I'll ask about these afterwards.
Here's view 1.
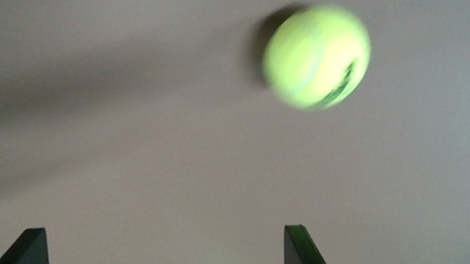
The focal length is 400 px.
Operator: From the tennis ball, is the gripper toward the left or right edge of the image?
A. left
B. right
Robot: A. left
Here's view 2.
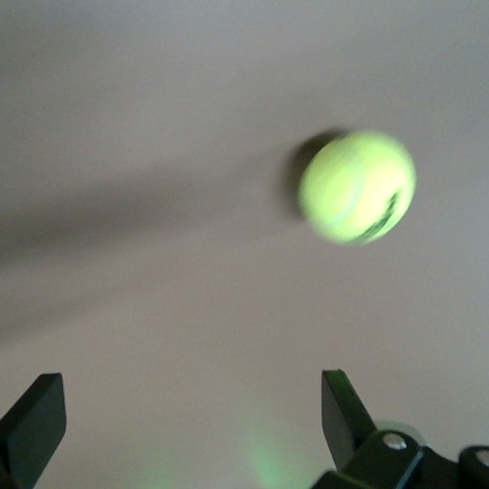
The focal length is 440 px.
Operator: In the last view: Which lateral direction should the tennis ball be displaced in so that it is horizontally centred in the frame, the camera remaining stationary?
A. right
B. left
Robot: B. left
